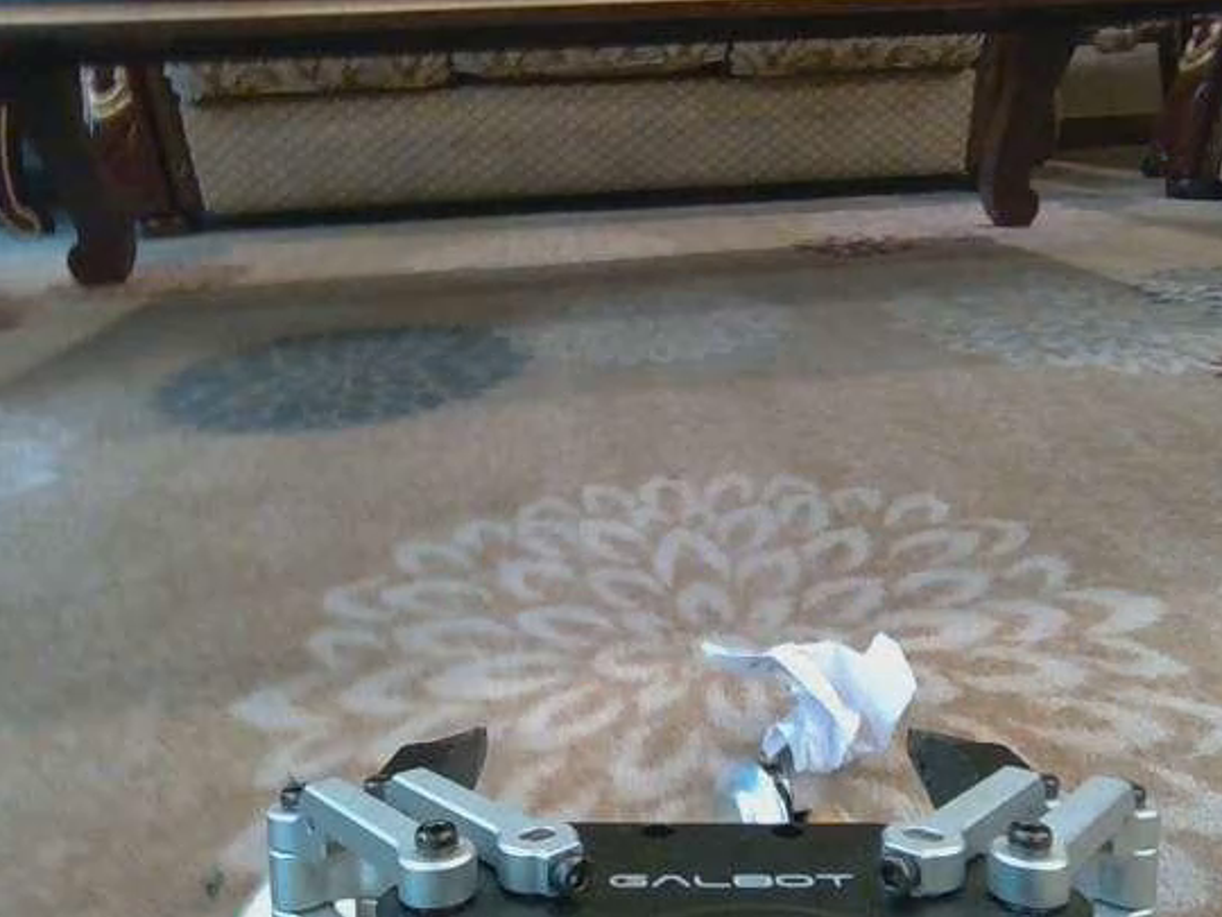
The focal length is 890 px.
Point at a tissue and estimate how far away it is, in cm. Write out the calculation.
Position in the image: (822, 696)
Edges: (807, 643), (814, 772)
Size in the image = √((814 − 807)² + (772 − 643)²) = 129 px
Actual size ≈ 5.1 cm
Depth = focal length × actual size ÷ size in the image = 890 × 5.1 ÷ 129 = 35.2 cm
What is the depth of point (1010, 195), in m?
1.536
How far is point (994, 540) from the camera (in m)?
0.532
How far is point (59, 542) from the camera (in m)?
0.580
